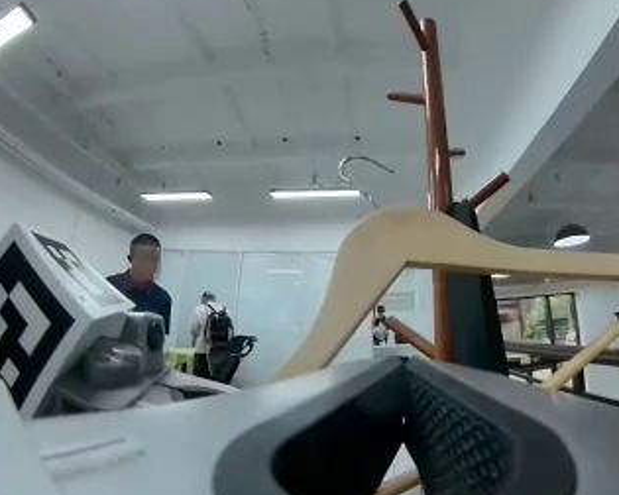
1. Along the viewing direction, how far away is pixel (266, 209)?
5.45 m.
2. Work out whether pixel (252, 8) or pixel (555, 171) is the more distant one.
Pixel (555, 171).
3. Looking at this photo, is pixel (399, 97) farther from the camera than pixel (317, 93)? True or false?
False.
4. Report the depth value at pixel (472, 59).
2.27 m.
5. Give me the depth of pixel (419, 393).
0.09 m.
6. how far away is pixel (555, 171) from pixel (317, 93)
3.36 m.
